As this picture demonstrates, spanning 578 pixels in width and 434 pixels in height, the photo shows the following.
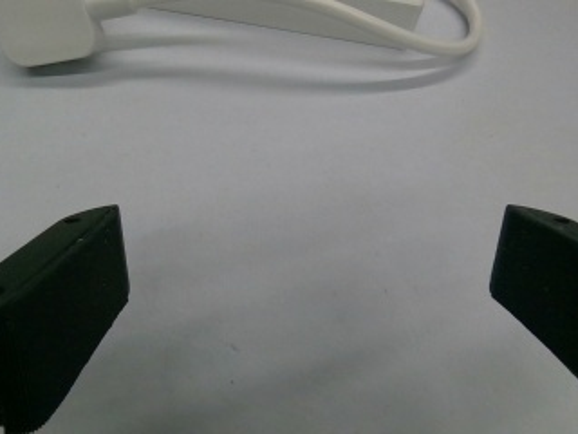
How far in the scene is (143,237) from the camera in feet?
0.418

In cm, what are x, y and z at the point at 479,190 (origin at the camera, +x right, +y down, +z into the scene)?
(7.6, -1.0, 15.7)

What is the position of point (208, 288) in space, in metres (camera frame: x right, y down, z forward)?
(-0.025, 0.022, 0.121)

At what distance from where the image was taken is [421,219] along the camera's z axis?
0.478ft

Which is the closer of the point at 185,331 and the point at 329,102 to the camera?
the point at 185,331

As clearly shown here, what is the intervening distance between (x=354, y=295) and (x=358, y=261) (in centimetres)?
1.3

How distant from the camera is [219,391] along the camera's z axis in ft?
0.349

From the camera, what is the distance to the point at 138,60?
0.563 feet

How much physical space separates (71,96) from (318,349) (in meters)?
0.137

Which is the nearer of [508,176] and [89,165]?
[89,165]

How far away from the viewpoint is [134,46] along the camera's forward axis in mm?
177

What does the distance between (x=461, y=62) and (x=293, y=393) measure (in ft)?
0.596

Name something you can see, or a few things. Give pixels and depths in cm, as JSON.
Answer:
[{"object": "plug", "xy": [40, 29], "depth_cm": 14.5}]

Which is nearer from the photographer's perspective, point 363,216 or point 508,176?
point 363,216

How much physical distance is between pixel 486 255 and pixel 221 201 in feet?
0.318

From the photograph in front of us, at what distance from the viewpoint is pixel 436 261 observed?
0.137 metres

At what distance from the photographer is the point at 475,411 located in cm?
11.3

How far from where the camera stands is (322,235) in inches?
5.36
